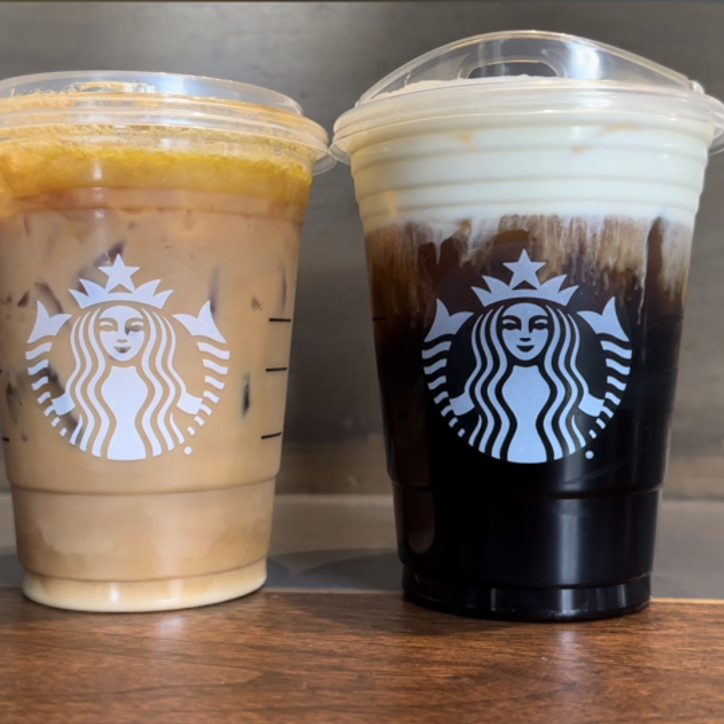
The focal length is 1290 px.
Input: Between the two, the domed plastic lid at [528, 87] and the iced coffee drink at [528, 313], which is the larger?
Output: the iced coffee drink
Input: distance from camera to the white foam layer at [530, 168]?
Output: 0.315 m
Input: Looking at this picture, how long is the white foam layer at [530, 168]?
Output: 0.087 m
